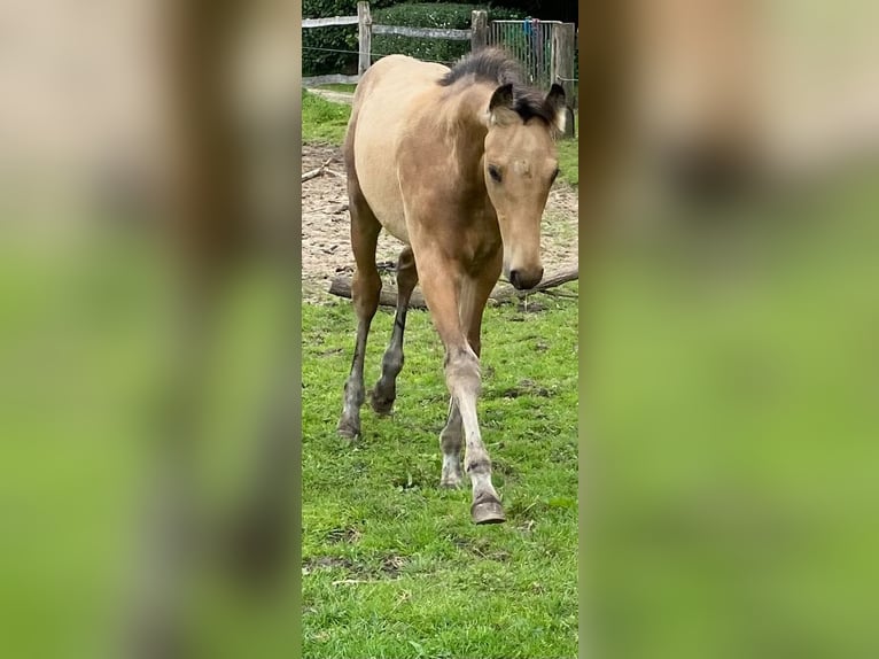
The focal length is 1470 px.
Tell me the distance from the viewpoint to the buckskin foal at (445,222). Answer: Somewhere near 396.6 cm.
